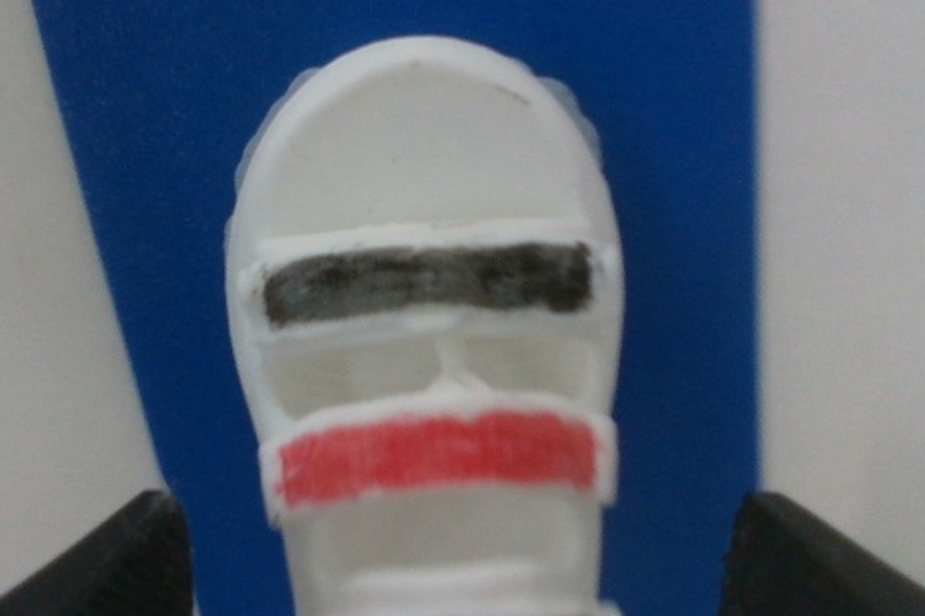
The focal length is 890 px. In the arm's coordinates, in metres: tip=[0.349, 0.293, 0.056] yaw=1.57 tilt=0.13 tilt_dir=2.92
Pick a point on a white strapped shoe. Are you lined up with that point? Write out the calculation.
White strapped shoe: at (428, 361)
Spot straight below the gripper: (457, 556)
Offset right in the picture ≈ -0.004 m
Offset up in the picture ≈ 0.026 m
Picture right, in the arm's axes = (cos(yaw), sin(yaw)) = (cos(1.57), sin(1.57)) = (0.001, 1.000)
Picture up, in the arm's axes = (-sin(yaw), cos(yaw)) = (-1.000, 0.001)
Move = offset right · picture right + offset up · picture up = -0.004 · (0.001, 1.000) + 0.026 · (-1.000, 0.001) = (-0.026, -0.004) m
Goal = tip + move = (0.349, 0.293) + (-0.026, -0.004) = (0.323, 0.289) m
Length of the move = √((-0.026)² + (-0.004)²) = 0.026 m
Lined up (within 0.02 m)? 0.026 ≥ 0.02, so no
